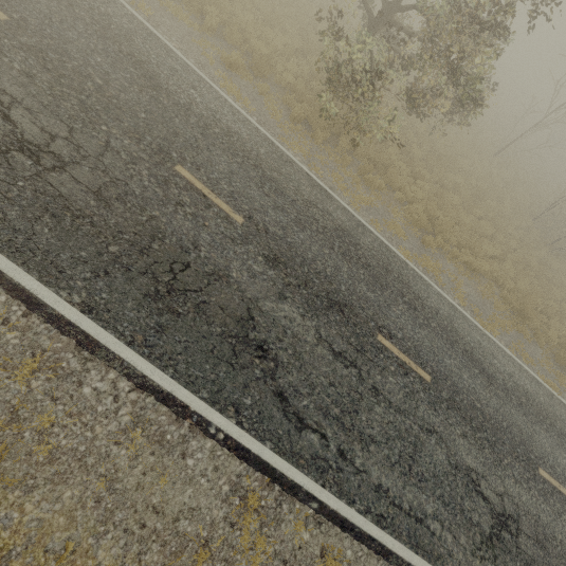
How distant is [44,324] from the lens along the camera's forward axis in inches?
192

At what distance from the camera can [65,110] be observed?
6.52 metres

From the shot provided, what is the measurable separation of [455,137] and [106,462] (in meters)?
23.0

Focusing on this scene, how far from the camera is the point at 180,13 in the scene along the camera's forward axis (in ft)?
35.5

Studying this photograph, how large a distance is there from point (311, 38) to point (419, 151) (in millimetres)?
6935

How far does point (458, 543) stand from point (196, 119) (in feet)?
35.3

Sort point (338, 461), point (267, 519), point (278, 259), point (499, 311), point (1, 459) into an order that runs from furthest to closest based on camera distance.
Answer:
point (499, 311) > point (278, 259) > point (338, 461) > point (267, 519) > point (1, 459)

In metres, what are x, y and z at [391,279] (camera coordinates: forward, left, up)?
(9.42, -3.08, 0.08)

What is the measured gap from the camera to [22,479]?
401cm

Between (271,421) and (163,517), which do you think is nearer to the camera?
(163,517)

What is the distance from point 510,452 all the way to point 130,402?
907 cm

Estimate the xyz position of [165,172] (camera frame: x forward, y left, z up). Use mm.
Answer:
(7019, 2369, 2226)

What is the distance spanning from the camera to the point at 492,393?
921cm

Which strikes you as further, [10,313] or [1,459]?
[10,313]

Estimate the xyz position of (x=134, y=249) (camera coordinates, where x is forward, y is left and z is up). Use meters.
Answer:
(5.90, 2.52, 0.57)

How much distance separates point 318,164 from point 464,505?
970cm

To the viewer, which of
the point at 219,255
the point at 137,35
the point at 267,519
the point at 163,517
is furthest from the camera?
the point at 137,35

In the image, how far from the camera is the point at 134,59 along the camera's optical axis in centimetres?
831

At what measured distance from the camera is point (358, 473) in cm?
599

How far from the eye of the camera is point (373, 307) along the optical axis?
8.35 meters

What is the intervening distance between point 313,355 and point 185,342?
251 centimetres

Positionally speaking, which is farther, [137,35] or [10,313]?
[137,35]
